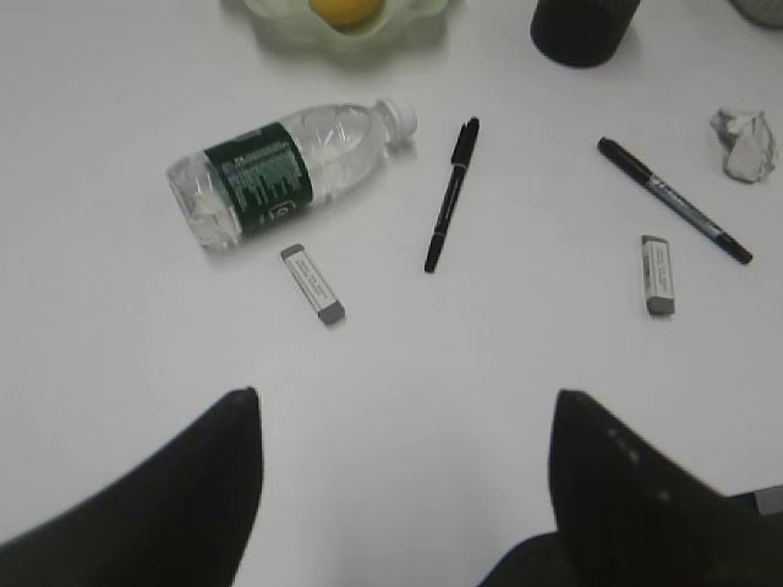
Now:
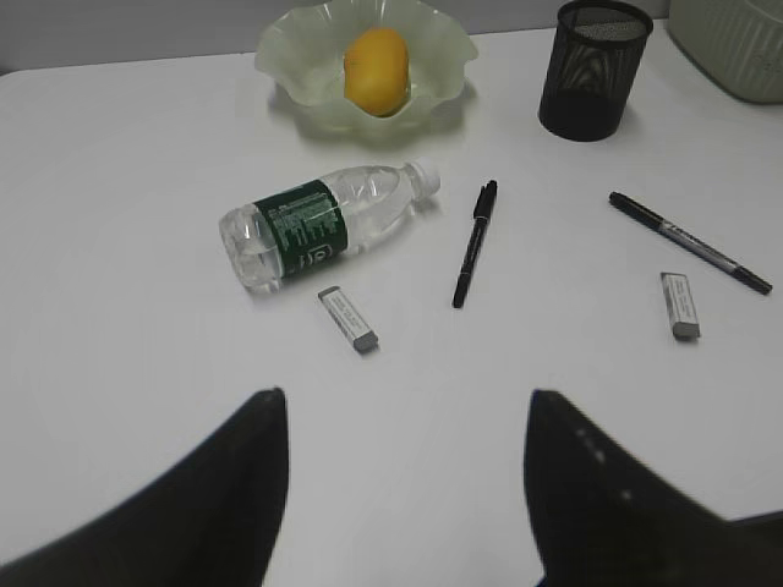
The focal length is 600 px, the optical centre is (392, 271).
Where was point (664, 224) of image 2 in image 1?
[653, 179]
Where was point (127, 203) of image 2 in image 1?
[58, 128]
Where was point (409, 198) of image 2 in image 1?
[381, 142]
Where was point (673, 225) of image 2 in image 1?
[661, 182]
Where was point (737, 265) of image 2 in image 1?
[720, 231]
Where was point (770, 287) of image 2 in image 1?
[750, 258]
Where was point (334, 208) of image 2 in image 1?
[297, 160]
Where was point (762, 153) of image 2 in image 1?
[764, 92]
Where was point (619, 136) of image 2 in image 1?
[616, 62]
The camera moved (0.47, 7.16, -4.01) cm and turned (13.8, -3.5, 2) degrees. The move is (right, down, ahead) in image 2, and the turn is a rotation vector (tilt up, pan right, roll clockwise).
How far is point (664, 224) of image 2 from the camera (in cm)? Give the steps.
Match in image 1: (653, 179)
Lens distortion: small
Without the rotation = (653, 179) rotated by (-13.8, 3.5, -2) degrees = (694, 314)
Disparity in y = 314 − 224 = 90 px
Pixels from centre = 314 − 271 = 43 px
Depth = (focal length × move down − pixels from centre × move ahead) ÷ disparity = (600 × 7.16 − 43 × (-4.01)) ÷ 90 = (4296 − (-172.43)) ÷ 90 = 4468.43 ÷ 90 = 49.6 cm
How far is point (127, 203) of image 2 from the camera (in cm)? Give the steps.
Match in image 1: (58, 128)
Lens distortion: small
Without the rotation = (58, 128) rotated by (-13.8, 3.5, -2) degrees = (110, 288)
Disparity in y = 288 − 203 = 85 px
Pixels from centre = 288 − 271 = 17 px
Depth = (focal length × move down − pixels from centre × move ahead) ÷ disparity = (600 × 7.16 − 17 × (-4.01)) ÷ 85 = (4296 − (-68.17)) ÷ 85 = 4364.17 ÷ 85 = 51.3 cm
